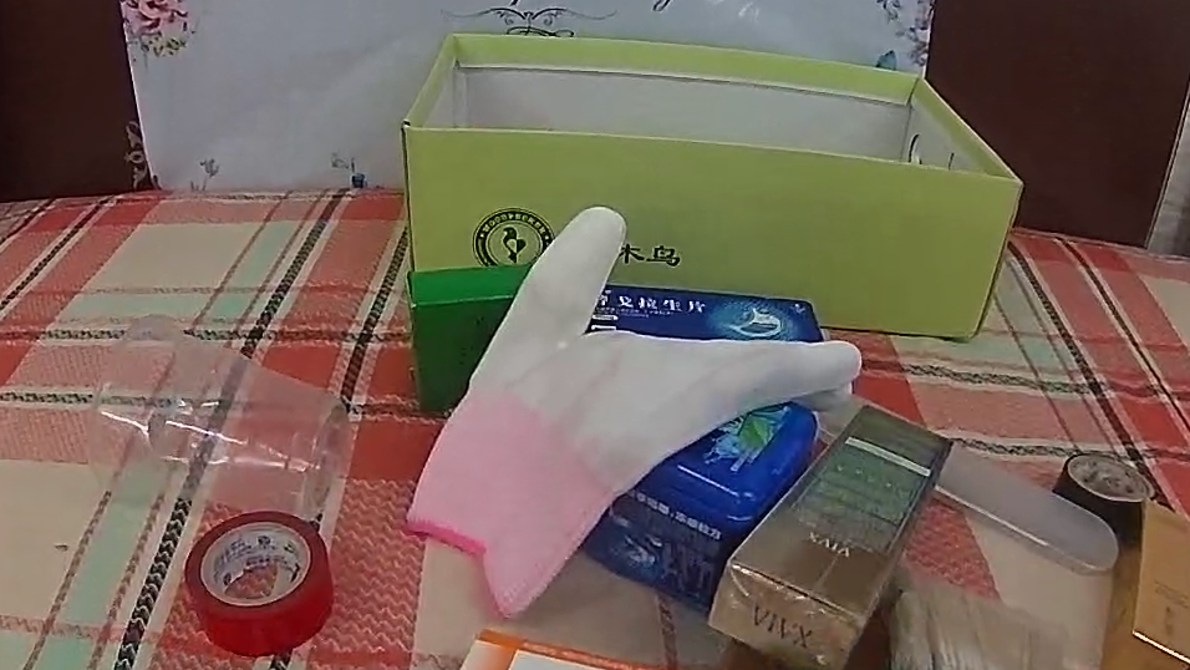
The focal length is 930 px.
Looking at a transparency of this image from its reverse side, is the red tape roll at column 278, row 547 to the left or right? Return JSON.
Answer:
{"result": "right"}
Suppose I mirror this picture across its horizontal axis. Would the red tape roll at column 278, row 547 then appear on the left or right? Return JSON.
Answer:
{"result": "left"}
